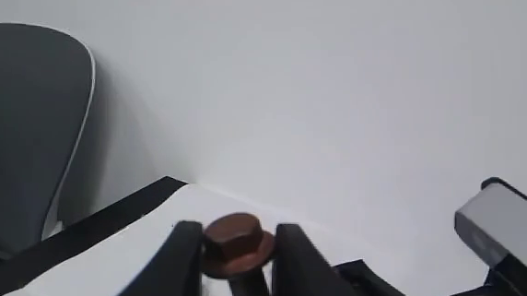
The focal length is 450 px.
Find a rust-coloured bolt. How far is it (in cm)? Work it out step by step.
Location: (237, 244)
Edges: (204, 246), (273, 246)
Size in the image = 273 - 204 = 69 px
Actual size ≈ 1.7 cm
Depth = focal length × actual size / size in the image = 450 × 1.7 / 69 = 11.1 cm
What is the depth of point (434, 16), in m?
0.600
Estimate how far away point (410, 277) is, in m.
0.668
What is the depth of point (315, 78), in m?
0.701
